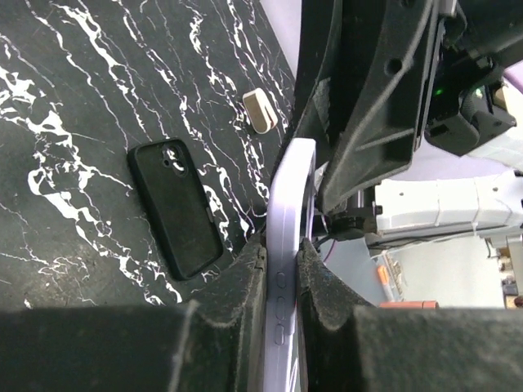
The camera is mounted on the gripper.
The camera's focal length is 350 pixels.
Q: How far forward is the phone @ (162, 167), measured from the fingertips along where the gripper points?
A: 19 centimeters
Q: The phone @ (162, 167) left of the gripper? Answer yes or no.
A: yes
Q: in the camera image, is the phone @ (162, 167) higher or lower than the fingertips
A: higher
